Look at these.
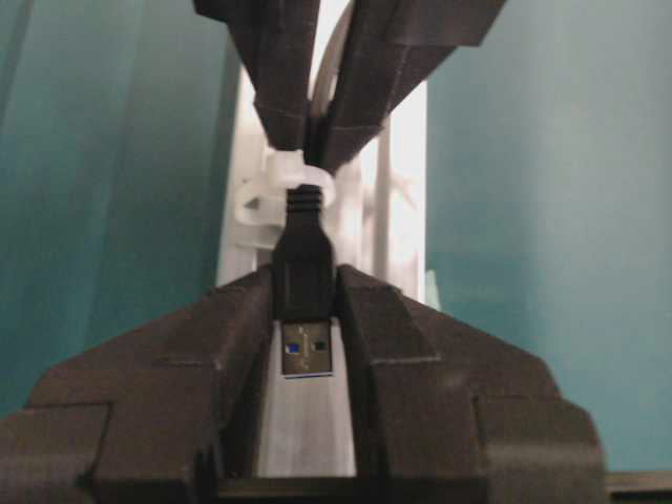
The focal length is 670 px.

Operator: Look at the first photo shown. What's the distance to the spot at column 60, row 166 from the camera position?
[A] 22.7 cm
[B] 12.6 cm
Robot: A
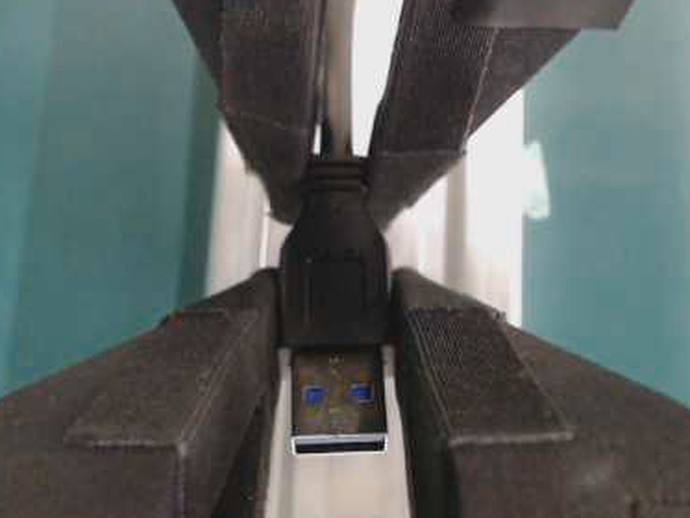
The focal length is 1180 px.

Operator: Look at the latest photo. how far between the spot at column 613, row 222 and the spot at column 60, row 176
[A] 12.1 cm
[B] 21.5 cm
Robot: A
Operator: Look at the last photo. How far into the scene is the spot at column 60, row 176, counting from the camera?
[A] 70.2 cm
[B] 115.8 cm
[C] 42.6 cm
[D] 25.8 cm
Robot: D
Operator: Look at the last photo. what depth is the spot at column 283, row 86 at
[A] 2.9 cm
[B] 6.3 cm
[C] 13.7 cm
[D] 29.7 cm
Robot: C
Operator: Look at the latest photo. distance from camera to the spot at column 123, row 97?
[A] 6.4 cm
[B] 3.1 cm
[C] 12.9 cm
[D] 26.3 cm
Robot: D
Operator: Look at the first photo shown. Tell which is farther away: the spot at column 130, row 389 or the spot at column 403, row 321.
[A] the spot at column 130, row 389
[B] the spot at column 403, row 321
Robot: B
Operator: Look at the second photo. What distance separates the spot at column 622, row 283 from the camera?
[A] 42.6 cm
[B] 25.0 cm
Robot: B
